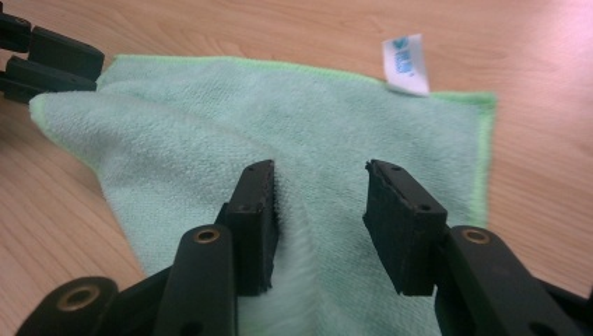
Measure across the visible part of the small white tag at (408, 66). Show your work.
True size ≈ 2.3 cm
Opposite edges: (383, 70), (424, 64)
Size in the image = √((424 − 383)² + (70 − 64)²) = 41 px
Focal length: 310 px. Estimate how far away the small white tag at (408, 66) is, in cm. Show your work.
Distance = focal length × true size ÷ size in the image = 310 × 2.3 ÷ 41 = 17.4 cm
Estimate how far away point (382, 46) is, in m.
0.192
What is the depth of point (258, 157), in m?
0.124
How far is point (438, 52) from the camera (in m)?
0.181
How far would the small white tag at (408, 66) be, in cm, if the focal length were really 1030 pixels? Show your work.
Distance = focal length × true size ÷ size in the image = 1030 × 2.3 ÷ 41 = 57.8 cm
